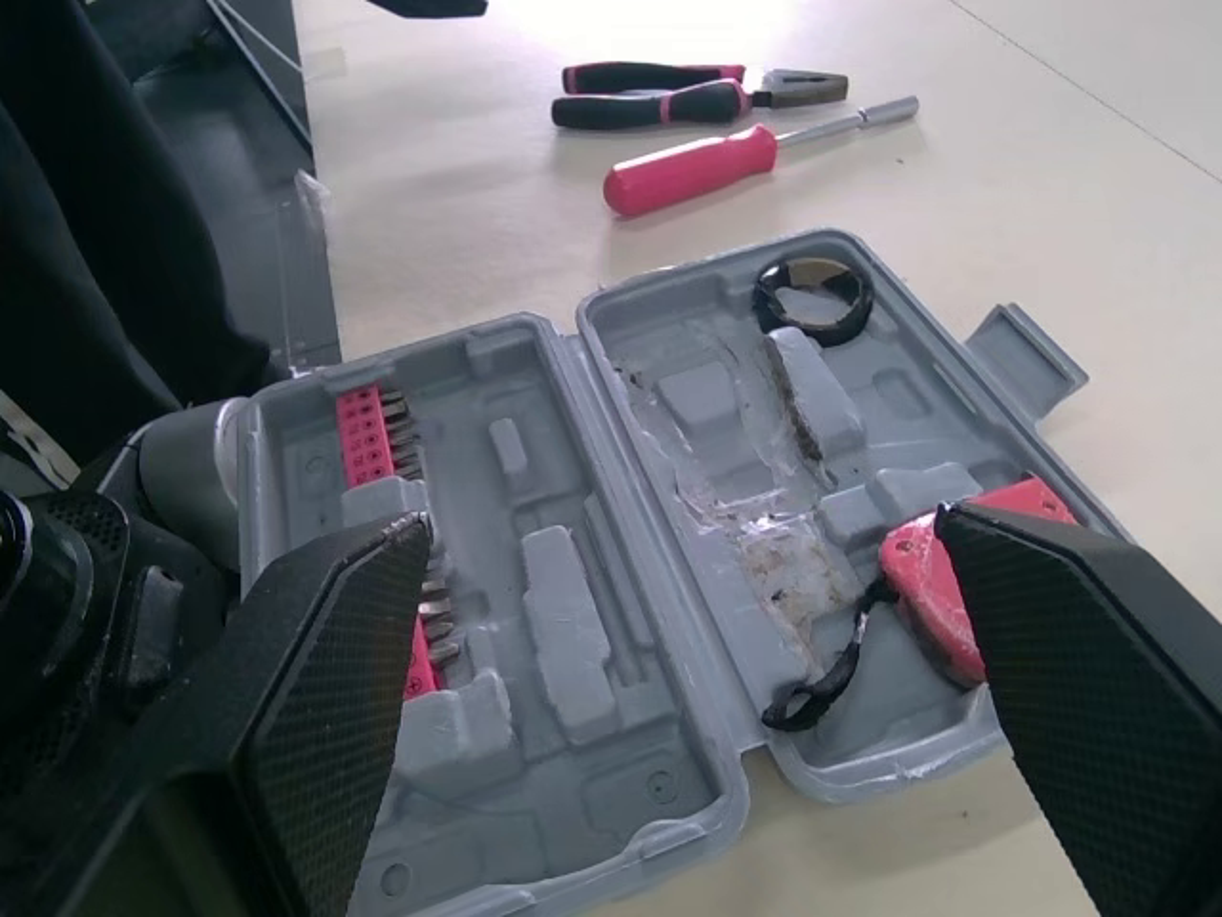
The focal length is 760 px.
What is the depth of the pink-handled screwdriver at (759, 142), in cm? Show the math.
Physical size: about 2.2 cm
Opposite edges: (754, 126), (768, 170)
Size in the image = sqrt((768 - 754)^2 + (170 - 126)^2) = 46 px
Distance = focal length * physical size / size in the image = 760 * 2.2 / 46 = 36.3 cm
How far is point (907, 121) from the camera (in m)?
0.403
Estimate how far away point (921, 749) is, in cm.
18.2
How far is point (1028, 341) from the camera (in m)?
0.244
